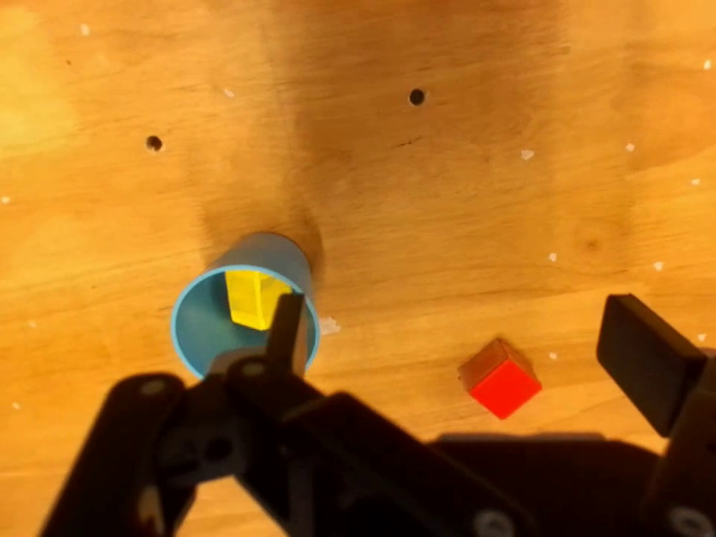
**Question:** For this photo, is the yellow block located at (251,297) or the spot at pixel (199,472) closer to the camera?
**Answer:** the spot at pixel (199,472)

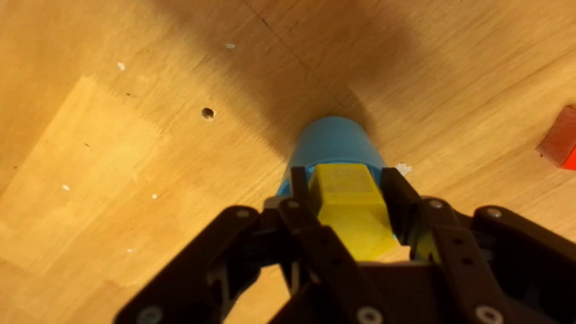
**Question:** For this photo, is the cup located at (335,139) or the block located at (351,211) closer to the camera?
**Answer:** the block

